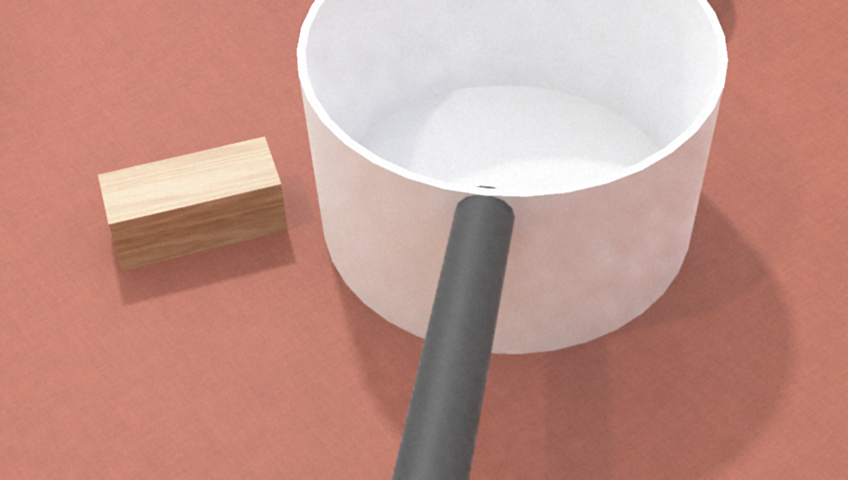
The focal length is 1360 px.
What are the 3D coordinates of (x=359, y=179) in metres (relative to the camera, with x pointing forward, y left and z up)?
(0.513, 0.024, 0.023)

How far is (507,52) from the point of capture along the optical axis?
2.122 ft

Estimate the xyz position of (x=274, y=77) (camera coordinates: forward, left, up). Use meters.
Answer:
(0.676, 0.074, 0.081)

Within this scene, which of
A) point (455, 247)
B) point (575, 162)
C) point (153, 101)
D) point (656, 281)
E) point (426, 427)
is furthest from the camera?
point (153, 101)

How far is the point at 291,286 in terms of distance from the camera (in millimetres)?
583

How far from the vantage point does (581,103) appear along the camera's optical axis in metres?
0.651

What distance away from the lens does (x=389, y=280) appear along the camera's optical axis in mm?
546

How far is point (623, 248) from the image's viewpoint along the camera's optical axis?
522 mm

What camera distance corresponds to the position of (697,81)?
1.877 feet

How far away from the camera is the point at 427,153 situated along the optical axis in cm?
63.0

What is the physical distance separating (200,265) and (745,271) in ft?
0.772

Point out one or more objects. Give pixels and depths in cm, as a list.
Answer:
- block (193, 203): 57.7 cm

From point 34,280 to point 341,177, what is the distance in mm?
157

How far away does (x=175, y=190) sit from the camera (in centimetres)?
58.2

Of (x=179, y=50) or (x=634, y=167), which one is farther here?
(x=179, y=50)

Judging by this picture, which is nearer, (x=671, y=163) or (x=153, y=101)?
(x=671, y=163)

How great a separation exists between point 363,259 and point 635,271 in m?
0.109

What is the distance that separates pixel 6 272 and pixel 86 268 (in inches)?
1.37
